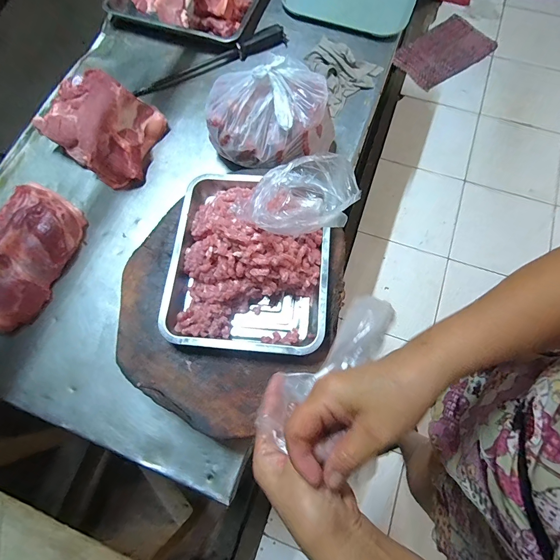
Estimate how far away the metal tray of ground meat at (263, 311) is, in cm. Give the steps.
Edge pixels: (244, 174), (244, 351)
True size ~ 28.3 cm
Size in the image = 351 - 174 = 177 px
Focal length ~ 320 px
Distance from the camera = focal length * true size / size in the image = 320 * 28.3 / 177 = 51.2 cm
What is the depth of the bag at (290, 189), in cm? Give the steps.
Edge pixels: (236, 212), (358, 187)
True size ~ 18.5 cm
Size in the image = sqrt((358 - 236)**2 + (212 - 187)**2) = 125 px
Distance from the camera = focal length * true size / size in the image = 320 * 18.5 / 125 = 47.4 cm
